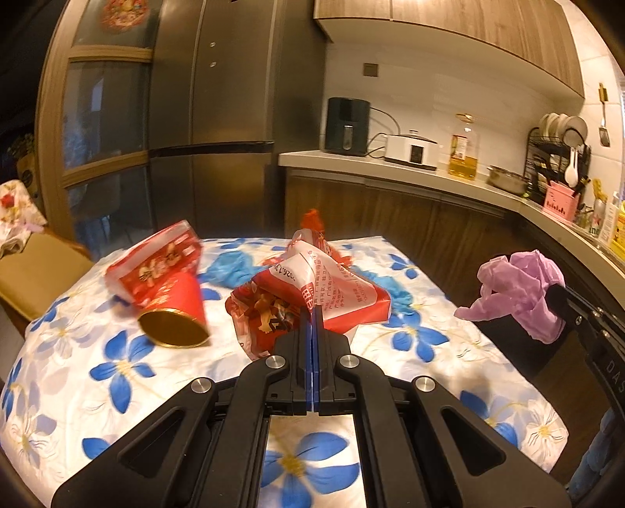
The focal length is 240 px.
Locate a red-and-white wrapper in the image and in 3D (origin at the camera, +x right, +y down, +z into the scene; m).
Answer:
(335,289), at (0.013, 0.018, 0.128)

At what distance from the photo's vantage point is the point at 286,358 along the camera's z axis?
0.080 metres

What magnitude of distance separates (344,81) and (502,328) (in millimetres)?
1416

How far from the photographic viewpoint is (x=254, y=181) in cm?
84.1

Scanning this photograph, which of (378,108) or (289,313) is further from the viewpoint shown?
(378,108)

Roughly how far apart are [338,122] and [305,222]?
3.006 feet

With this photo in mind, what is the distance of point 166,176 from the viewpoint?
37.72 inches

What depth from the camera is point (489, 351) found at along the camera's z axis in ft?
0.845

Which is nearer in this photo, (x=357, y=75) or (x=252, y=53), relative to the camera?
(x=252, y=53)

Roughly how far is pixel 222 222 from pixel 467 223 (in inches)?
38.77

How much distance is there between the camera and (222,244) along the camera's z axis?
485 mm

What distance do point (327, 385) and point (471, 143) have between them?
1.284 metres

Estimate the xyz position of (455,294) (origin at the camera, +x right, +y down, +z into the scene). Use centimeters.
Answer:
(63.5, 16.9, 91.7)

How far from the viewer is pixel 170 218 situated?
1058 millimetres

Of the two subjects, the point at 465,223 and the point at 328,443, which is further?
the point at 465,223

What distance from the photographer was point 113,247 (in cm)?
95.3

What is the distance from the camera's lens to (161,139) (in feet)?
2.885

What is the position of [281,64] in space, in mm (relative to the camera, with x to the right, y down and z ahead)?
(-109, -709, 685)
